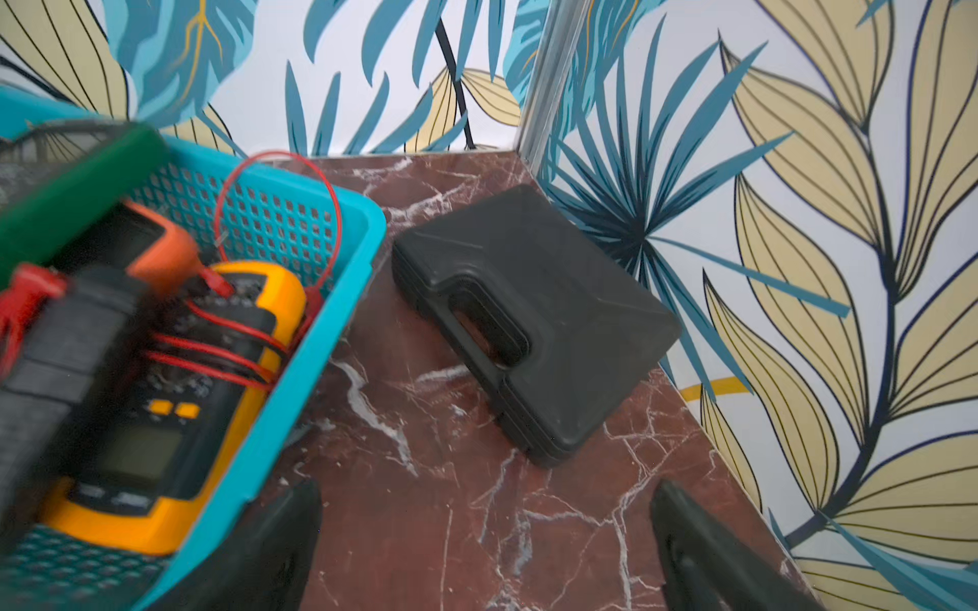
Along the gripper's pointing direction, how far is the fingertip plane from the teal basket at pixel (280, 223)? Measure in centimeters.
Roughly 22.4 cm.
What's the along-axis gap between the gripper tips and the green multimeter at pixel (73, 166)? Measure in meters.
Estimated 0.145 m.
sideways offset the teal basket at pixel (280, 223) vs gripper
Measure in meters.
Approximately 0.172 m left.
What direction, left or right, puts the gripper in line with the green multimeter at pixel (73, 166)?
Left, no doubt.
